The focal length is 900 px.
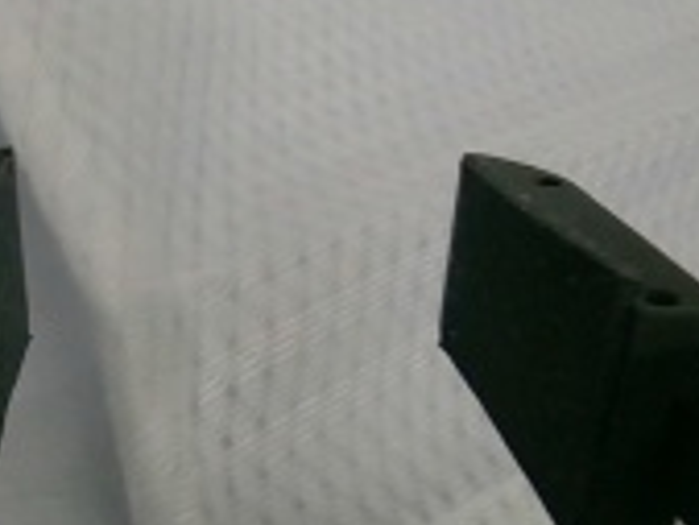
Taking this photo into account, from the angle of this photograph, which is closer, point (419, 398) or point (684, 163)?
point (419, 398)

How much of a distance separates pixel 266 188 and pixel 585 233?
0.094 meters

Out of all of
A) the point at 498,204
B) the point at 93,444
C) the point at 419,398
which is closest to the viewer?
the point at 498,204

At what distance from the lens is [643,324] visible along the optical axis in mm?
84

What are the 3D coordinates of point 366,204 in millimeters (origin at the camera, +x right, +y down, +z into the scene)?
(2, -12, 187)

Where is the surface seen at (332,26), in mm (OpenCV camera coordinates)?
(-4, -53, 204)

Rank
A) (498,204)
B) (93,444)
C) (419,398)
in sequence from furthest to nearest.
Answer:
(419,398)
(93,444)
(498,204)

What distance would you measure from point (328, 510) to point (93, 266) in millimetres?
59

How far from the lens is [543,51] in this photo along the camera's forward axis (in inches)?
8.99

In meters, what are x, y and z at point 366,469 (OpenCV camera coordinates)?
(0.002, 0.036, 0.162)

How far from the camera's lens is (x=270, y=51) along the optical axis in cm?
19.4

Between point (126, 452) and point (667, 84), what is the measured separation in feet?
0.551

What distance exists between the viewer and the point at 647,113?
9.15 inches

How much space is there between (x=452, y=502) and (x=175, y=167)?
8.0 cm

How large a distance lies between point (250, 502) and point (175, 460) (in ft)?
0.047

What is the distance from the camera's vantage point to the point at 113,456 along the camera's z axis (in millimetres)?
144

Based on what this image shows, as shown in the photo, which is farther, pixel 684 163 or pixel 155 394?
pixel 684 163

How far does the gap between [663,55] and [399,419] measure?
0.132m

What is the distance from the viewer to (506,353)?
103mm

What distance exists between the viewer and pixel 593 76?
0.231m

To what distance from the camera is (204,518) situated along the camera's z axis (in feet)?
0.479

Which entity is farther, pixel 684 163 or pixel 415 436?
pixel 684 163

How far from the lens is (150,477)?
145mm
